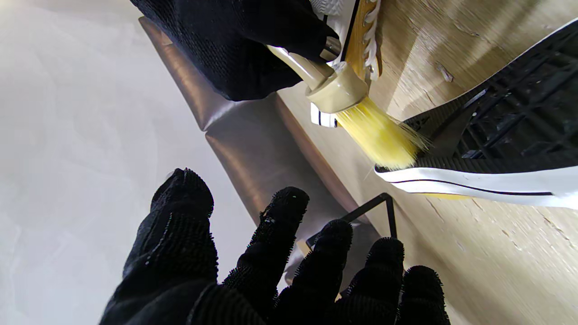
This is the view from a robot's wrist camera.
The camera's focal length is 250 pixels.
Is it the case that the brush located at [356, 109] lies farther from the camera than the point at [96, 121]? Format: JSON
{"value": false}

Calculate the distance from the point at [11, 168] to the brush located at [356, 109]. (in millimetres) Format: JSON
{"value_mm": 816}

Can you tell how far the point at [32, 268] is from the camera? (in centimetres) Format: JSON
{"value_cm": 52.6}

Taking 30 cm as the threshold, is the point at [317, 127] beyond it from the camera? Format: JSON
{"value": true}

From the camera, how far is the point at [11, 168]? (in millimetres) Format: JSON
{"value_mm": 583}

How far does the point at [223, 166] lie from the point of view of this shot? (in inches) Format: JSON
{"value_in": 24.7}

